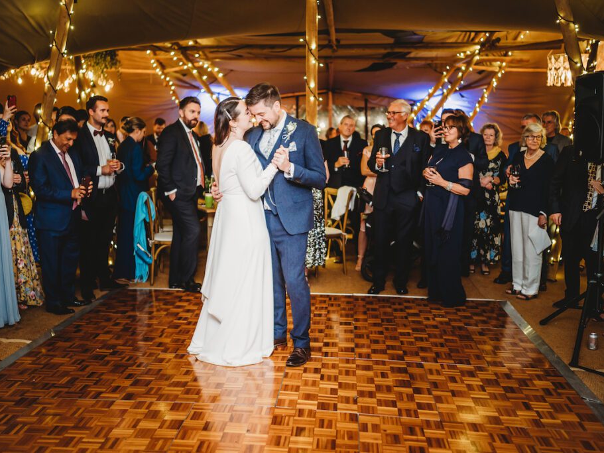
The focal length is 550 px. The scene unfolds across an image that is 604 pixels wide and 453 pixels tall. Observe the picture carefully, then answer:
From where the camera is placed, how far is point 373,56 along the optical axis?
10.4 meters

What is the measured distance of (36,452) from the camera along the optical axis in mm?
2459

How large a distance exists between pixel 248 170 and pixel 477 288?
313cm

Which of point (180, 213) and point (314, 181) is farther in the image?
point (180, 213)

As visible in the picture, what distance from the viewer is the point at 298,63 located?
10.6 metres

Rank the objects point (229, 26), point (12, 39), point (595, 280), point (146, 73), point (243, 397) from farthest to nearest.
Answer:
point (146, 73)
point (229, 26)
point (12, 39)
point (595, 280)
point (243, 397)

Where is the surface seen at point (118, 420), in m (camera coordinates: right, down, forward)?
(-0.92, 0.98, 2.75)

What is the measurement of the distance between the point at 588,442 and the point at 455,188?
7.84 feet

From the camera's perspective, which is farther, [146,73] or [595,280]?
[146,73]

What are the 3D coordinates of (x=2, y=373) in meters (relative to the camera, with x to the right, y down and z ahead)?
(-1.81, 0.88, 3.29)

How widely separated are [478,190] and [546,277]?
111 centimetres

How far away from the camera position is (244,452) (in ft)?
8.14

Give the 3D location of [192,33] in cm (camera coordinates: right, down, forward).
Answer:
(-126, -222, 628)

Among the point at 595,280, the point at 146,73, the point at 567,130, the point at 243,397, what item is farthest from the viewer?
the point at 146,73

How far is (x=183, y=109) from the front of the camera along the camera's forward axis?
4941mm

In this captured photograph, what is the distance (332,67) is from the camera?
37.3ft

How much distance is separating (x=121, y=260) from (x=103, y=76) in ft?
17.1

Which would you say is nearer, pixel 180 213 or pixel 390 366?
pixel 390 366

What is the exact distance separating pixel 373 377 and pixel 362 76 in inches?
389

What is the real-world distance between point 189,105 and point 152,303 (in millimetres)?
1802

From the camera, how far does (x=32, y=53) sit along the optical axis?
4938mm

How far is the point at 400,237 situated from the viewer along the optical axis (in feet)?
16.8

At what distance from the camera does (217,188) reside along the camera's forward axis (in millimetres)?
3508
